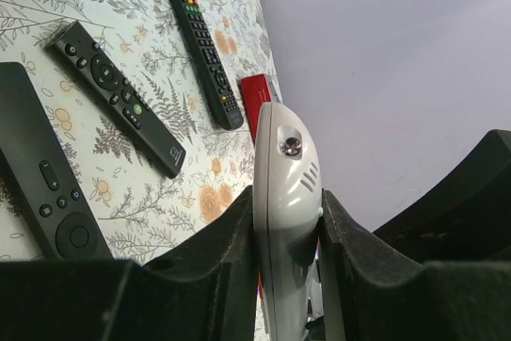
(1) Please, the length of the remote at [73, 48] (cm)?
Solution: Approximately 14.9 centimeters.
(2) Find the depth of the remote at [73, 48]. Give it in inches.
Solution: Roughly 10.5 inches.
